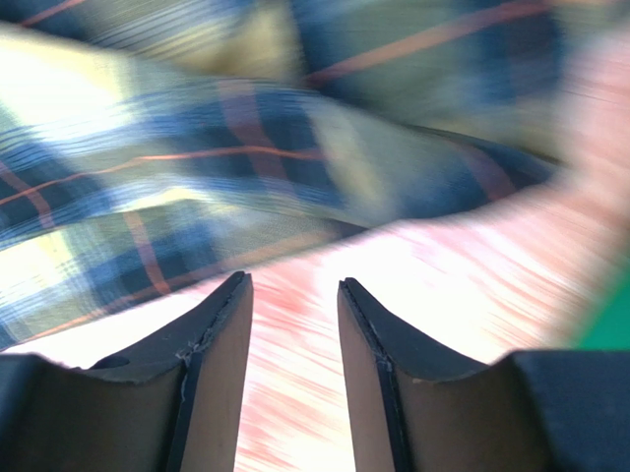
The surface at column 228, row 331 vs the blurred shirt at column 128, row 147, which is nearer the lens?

the surface at column 228, row 331

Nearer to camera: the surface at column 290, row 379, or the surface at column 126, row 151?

the surface at column 126, row 151

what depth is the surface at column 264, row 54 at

around 19.8 centimetres

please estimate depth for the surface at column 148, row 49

around 19.6 centimetres

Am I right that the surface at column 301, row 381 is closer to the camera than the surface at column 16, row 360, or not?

no

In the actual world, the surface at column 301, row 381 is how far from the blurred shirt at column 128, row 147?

around 17.4 centimetres

